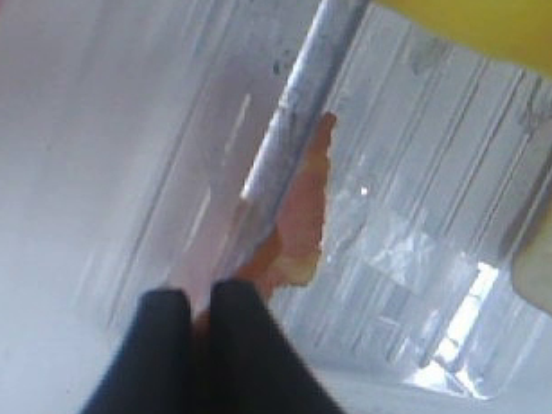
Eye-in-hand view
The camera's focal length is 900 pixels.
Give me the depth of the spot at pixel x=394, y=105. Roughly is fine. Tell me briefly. Close to 21 cm.
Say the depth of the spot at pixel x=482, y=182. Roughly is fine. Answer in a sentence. The depth is 23 cm.
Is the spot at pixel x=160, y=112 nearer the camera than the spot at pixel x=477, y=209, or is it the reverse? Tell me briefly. The spot at pixel x=160, y=112, by the look of it.
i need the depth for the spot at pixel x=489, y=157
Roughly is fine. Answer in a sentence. It's roughly 23 cm from the lens.
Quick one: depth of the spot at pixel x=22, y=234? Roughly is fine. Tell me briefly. Estimated at 18 cm.
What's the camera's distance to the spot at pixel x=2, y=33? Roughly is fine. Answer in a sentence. It's roughly 16 cm from the lens.
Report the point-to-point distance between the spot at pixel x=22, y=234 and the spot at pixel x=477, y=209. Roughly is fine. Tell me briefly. Straight line: 11 cm.
